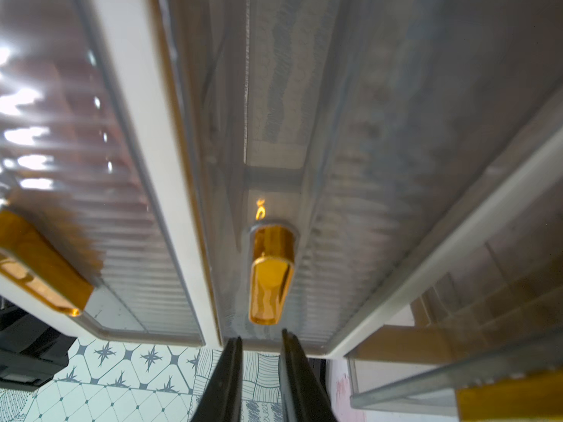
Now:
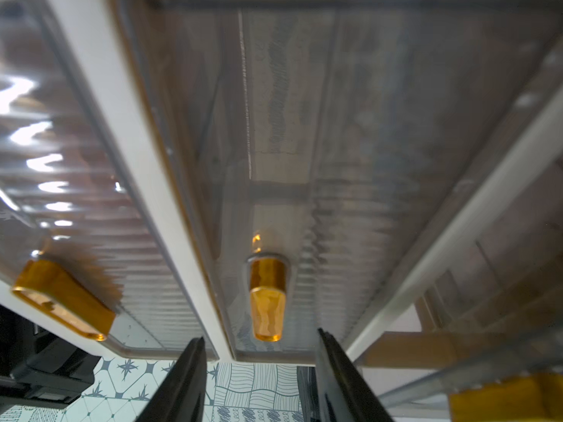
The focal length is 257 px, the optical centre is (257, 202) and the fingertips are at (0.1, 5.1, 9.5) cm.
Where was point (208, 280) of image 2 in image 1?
[204, 249]
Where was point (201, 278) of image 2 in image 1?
[196, 246]
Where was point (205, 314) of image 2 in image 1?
[196, 290]
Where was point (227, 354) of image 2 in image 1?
[214, 339]
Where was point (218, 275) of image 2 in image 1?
[213, 248]
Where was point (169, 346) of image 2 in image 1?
[152, 328]
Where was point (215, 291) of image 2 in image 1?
[210, 264]
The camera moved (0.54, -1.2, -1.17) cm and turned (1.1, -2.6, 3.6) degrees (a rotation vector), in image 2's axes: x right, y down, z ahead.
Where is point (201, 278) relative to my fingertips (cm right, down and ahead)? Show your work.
Match in image 1: (196, 246)
Lens distortion: small, but non-square pixels can throw off triangulation
Depth by eye ≈ 8.4 cm
Right of the camera ≈ -1.8 cm
Down from the camera ≈ 2.3 cm
From the fingertips = (right, down, depth) - fingertips = (-1.8, 2.3, 8.4) - (0.1, 5.1, 9.5) = (-1.9, -2.8, -1.1) cm
Between the fingers? no
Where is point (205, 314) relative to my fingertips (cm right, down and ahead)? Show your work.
Match in image 1: (196, 290)
Lens distortion: small, but non-square pixels can throw off triangulation
Depth by eye ≈ 10.5 cm
Right of the camera ≈ -2.1 cm
Down from the camera ≈ 4.2 cm
From the fingertips = (right, down, depth) - fingertips = (-2.1, 4.2, 10.5) - (0.1, 5.1, 9.5) = (-2.2, -0.9, 1.0) cm
Between the fingers? maybe
